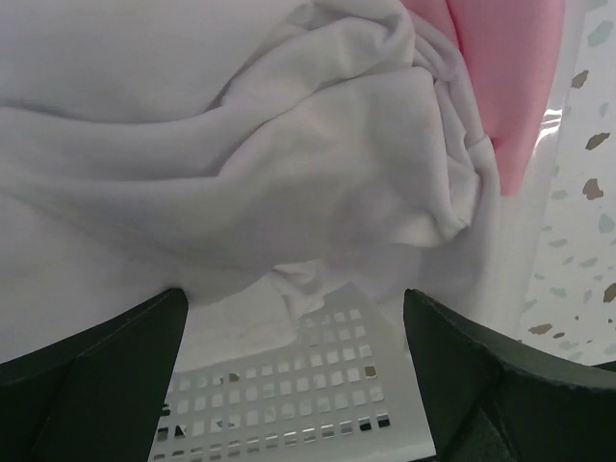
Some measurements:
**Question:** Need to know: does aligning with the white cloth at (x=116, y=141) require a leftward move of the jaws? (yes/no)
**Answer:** yes

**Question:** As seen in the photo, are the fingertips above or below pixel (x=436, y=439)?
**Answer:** above

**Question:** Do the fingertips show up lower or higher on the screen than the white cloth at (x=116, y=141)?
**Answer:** lower

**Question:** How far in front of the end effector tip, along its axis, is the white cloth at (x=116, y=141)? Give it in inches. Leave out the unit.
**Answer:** 0.6

